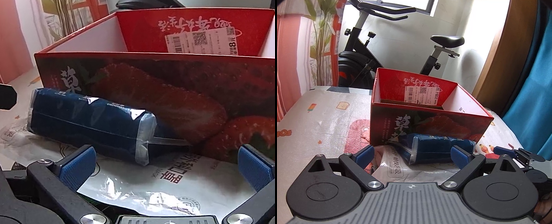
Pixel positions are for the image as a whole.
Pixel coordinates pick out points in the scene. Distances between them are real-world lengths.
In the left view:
Length of the straight line joining pixel (223,155) and pixel (131,170)? Roughly is fine. Reply in plain English. Answer: Roughly 5 inches in a straight line.
If I'm looking through this camera, how far away is pixel (159,2)? Roughly is fine. Reply in plain English. Answer: Roughly 36 inches from the viewpoint.
Which lies at a shorter distance from the camera: pixel (89,193) or pixel (224,71)? Reply in plain English. Answer: Pixel (89,193) is the nearer one.
For this image, is the camera closer to pixel (121,6) or not, when compared with pixel (131,170)? Yes or no? Answer: no
Compute the depth of pixel (255,62) in camera coordinates. Roughly is fine. Reply in plain English. Answer: Looks like 7 inches.
